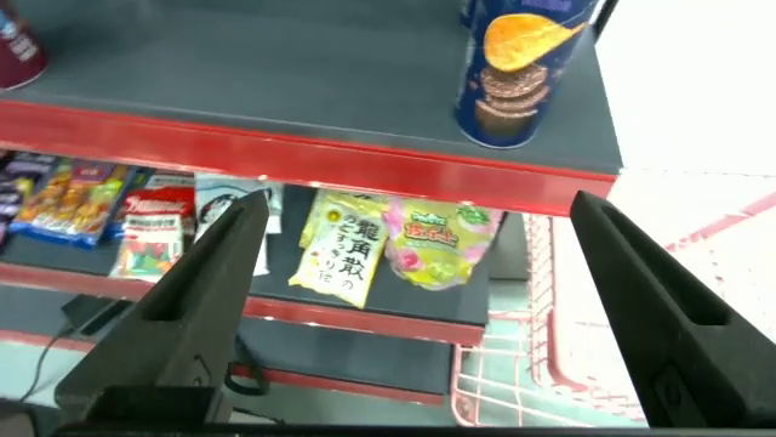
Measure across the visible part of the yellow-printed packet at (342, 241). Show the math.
Physical size ≈ 17.2 cm
Edge pixels: (325, 293), (355, 203)
Size in the image = √((355 − 325)² + (293 − 203)²) = 95 px
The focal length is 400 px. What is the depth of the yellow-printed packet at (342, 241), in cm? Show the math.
Depth = focal length × physical size / size in the image = 400 × 17.2 / 95 = 72.4 cm
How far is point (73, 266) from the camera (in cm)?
68.7
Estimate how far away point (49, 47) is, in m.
0.344
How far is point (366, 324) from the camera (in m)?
0.681
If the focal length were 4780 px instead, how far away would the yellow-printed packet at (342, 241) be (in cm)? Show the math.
Depth = focal length × physical size / size in the image = 4780 × 17.2 / 95 = 865.4 cm
